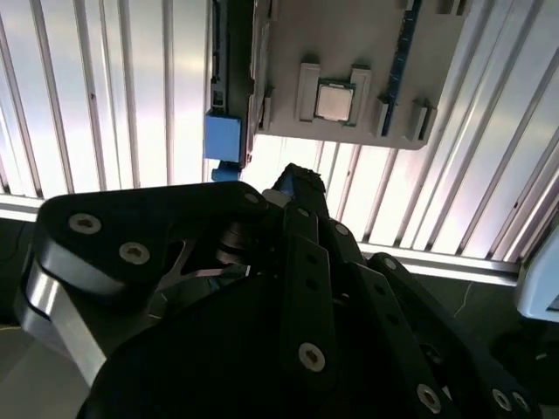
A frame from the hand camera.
The range from the camera to the small square processor chip at pixel [332, 99] is 32.8 cm.
Of the surface at [436, 133] and the surface at [251, 315], the shallower in depth is the surface at [251, 315].
The distance from the camera to the surface at [483, 44] is 31.3 cm.
The distance between the lens and the surface at [244, 200] is 11.0 cm.
Of the surface at [205, 85] and the surface at [287, 302], the camera is closer to the surface at [287, 302].
The segment joining the small square processor chip at pixel [332, 99] and the surface at [457, 123] has a length of 13.4 cm.
